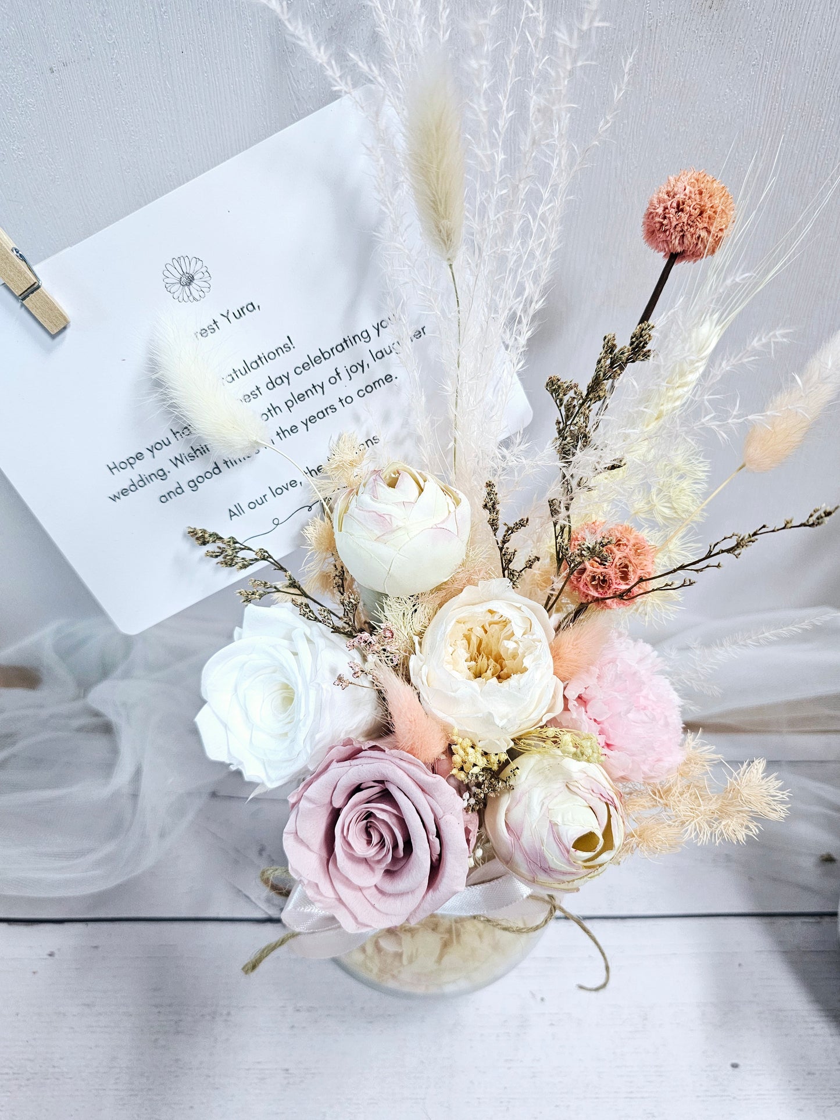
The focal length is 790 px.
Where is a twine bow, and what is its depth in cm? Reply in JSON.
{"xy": [454, 907], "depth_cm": 24.6}
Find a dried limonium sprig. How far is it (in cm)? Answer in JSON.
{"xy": [586, 426], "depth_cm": 20.7}
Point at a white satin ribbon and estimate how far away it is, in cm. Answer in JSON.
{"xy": [340, 941], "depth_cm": 25.9}
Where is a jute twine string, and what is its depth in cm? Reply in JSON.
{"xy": [477, 918], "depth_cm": 26.7}
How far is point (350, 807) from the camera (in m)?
0.20
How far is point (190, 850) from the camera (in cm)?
34.5
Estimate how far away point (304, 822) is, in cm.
20.7
